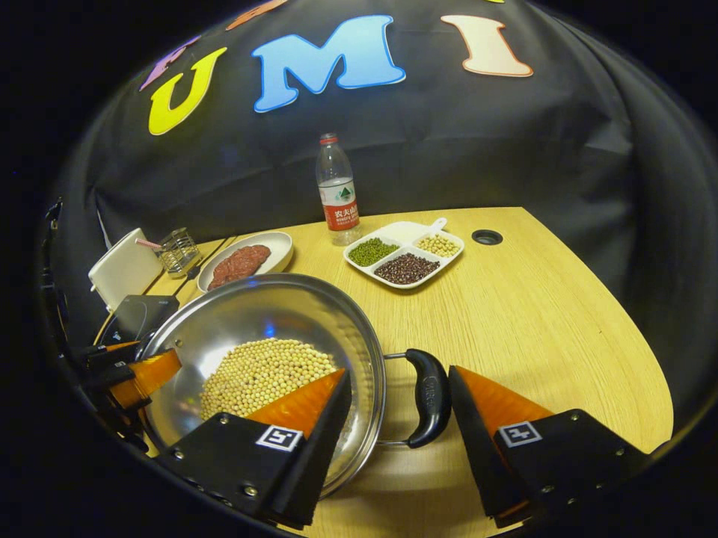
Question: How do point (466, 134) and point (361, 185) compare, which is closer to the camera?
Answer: Point (466, 134).

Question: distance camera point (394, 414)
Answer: Somewhere near 165 millimeters.

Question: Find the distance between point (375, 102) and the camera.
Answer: The depth is 381 millimeters.

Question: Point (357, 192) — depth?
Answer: 507 millimeters or so.

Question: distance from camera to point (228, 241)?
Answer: It's roughly 582 millimeters from the lens.

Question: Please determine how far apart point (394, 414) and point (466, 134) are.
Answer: 531 millimeters or so.

